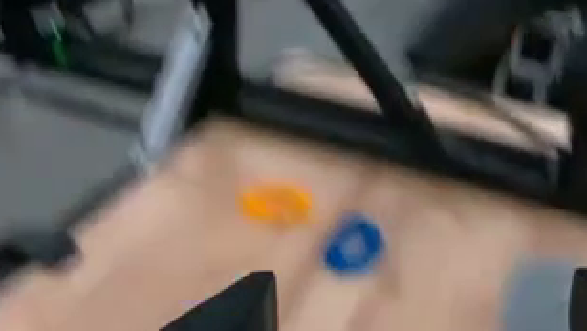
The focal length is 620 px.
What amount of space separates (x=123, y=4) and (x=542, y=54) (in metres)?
2.134

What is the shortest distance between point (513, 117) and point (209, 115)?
318mm

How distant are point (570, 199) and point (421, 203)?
0.131 meters

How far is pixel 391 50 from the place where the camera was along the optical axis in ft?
9.074

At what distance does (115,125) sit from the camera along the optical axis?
2328 mm

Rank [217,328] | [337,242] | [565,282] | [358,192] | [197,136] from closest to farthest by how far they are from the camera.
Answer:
[217,328]
[565,282]
[337,242]
[358,192]
[197,136]

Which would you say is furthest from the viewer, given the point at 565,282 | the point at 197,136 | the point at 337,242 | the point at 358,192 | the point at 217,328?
the point at 197,136

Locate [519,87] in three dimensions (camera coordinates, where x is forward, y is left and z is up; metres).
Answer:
(2.127, -0.801, 0.277)

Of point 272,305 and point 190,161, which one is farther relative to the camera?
point 190,161

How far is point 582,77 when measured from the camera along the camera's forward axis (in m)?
0.462

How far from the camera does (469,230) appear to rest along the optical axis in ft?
1.643

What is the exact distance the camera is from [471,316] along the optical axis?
1.374ft

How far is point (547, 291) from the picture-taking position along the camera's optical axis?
0.359 m

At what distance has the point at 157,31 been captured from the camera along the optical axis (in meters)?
3.027

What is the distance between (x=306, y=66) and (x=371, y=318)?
0.377 meters

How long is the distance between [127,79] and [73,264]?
27.2cm

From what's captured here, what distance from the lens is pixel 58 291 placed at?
43.0 cm

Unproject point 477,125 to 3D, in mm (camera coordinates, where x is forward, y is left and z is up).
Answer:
(638, -195, 42)

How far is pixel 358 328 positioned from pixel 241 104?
0.974 feet

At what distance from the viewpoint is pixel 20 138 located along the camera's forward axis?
2.220 meters

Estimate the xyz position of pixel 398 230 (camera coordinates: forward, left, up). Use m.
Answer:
(0.498, -0.087, -0.053)

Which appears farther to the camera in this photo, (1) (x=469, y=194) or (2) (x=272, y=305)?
(1) (x=469, y=194)
